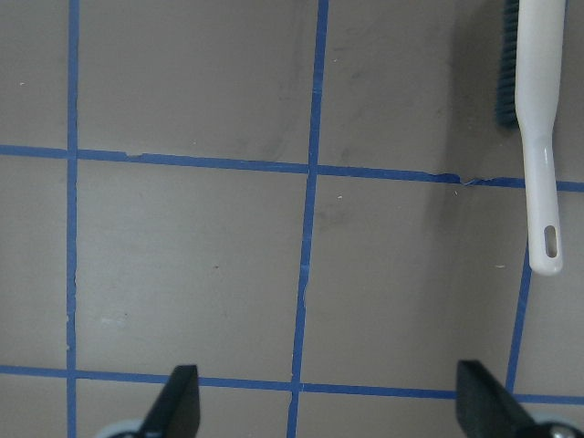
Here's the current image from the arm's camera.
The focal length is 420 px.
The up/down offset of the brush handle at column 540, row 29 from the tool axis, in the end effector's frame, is 20.4 cm up.
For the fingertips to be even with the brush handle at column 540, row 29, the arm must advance 22.5 cm.
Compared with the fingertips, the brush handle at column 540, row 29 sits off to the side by 20.3 cm right.
